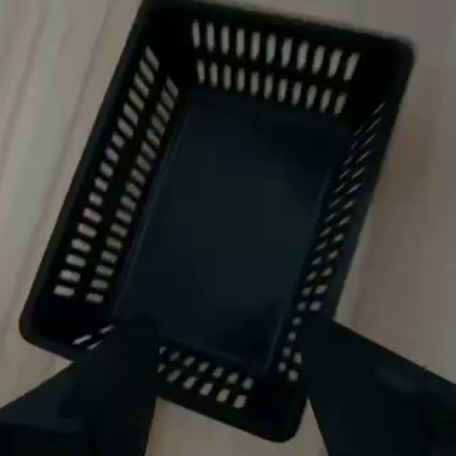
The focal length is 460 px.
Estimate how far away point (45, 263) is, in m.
0.178
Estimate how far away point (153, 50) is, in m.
0.201
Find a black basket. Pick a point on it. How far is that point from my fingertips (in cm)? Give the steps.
Where the fingertips would meet: at (238, 338), depth ≈ 11.0 cm
Black basket: at (208, 232), depth ≈ 22.3 cm
Ahead = object depth - fingertip depth = 22.3 - 11.0 = 11.3 cm
Right of the fingertips ≈ -0.4 cm
Down from the fingertips ≈ -3.2 cm
Distance = √(ahead² + right² + down²) = √(11.3² + (-0.4)² + (-3.2)²) = 11.8 cm
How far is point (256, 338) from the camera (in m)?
0.212
